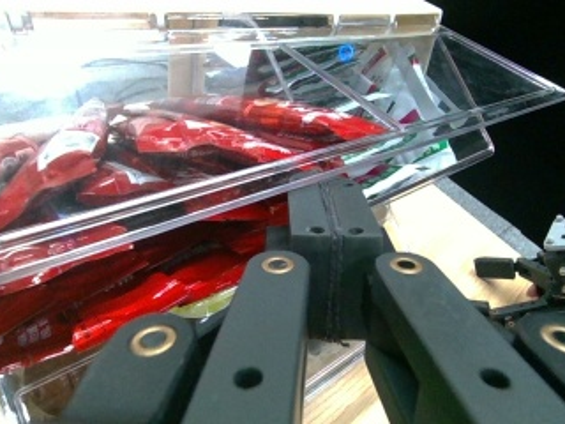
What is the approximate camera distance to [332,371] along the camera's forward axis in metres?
0.24

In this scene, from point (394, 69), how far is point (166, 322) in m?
0.20

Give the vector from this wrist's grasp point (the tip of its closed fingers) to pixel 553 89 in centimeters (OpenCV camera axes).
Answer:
(12.7, -6.6, 8.1)

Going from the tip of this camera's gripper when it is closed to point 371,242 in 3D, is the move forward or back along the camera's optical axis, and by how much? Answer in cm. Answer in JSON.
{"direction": "back", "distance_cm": 2.4}

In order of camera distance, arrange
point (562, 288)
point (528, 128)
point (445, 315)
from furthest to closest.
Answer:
point (528, 128), point (562, 288), point (445, 315)

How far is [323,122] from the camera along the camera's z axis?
12.4 centimetres

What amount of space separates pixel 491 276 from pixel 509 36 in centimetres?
108.6

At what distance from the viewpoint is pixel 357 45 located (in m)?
0.20

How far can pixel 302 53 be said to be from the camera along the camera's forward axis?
18.1 cm

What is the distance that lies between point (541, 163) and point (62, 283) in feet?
4.95

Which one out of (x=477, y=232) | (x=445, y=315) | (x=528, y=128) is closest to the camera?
(x=445, y=315)

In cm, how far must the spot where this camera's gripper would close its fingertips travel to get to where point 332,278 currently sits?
2.6

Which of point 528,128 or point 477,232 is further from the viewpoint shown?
point 528,128

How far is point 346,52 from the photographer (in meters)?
0.20

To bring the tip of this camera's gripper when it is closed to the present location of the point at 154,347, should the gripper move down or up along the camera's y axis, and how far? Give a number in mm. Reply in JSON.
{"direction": "down", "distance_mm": 19}

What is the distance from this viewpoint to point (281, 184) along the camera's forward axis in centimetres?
10.1

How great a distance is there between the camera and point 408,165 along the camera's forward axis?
202 millimetres

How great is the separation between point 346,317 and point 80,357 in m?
0.17

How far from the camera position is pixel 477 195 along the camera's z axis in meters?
1.51

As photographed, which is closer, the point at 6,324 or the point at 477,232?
the point at 6,324

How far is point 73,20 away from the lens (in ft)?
0.41

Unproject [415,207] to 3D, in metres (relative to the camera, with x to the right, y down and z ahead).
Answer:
(0.176, -0.006, 0.500)

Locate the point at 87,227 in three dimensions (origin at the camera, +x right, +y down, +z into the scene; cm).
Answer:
(-4.2, 0.3, 8.4)

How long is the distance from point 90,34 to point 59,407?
17.3 cm

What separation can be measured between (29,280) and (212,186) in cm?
4.4

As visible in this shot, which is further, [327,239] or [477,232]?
[477,232]

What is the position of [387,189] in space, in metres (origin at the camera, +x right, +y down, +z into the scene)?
(0.050, -0.010, 0.180)
